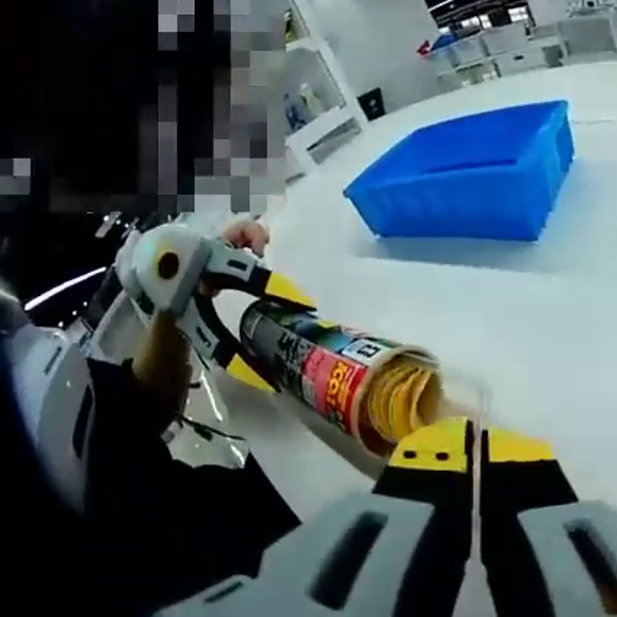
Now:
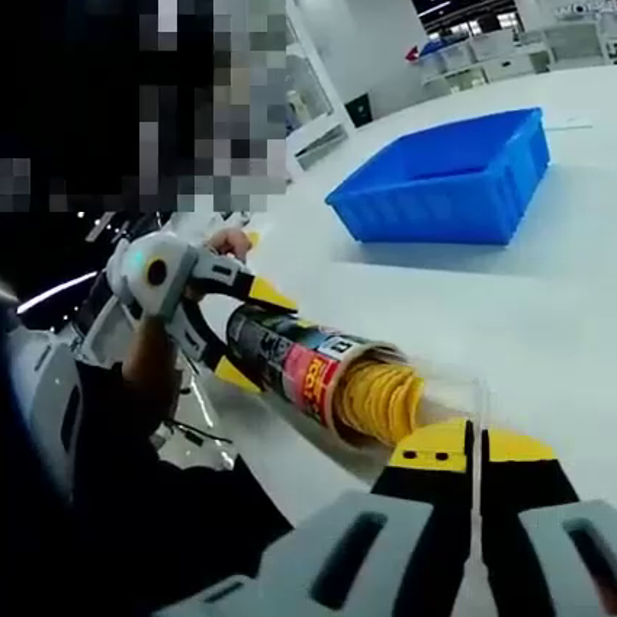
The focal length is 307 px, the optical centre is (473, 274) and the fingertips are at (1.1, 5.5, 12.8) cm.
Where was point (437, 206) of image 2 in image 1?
[463, 200]
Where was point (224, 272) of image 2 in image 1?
[239, 266]
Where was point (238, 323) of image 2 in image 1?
[253, 319]
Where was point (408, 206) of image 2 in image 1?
[432, 200]
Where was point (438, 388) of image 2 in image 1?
[461, 388]
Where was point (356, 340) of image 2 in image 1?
[384, 343]
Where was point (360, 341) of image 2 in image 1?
[389, 345]
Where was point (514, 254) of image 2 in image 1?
[543, 251]
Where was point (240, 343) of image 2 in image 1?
[254, 341]
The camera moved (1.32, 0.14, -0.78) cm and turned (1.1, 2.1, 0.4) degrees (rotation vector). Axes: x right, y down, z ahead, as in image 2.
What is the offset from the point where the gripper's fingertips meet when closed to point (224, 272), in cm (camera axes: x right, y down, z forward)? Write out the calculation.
In image 1: (239, 266)
Lens distortion: too large to triangulate
Depth by eye: about 20.9 cm
Right of the camera: about -22.5 cm
Down from the camera: about -0.2 cm
From the fingertips = (right, down, depth) - fingertips = (-22.5, -0.2, 20.9) - (1.1, 5.5, 12.8) = (-23.6, -5.7, 8.1) cm
Between the fingers? no
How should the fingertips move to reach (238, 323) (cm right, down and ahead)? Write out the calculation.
In image 1: (253, 319)
Lens distortion: too large to triangulate
Depth by eye: about 21.5 cm
Right of the camera: about -21.3 cm
Down from the camera: about 4.4 cm
From the fingertips = (right, down, depth) - fingertips = (-21.3, 4.4, 21.5) - (1.1, 5.5, 12.8) = (-22.4, -1.1, 8.7) cm
Between the fingers? no
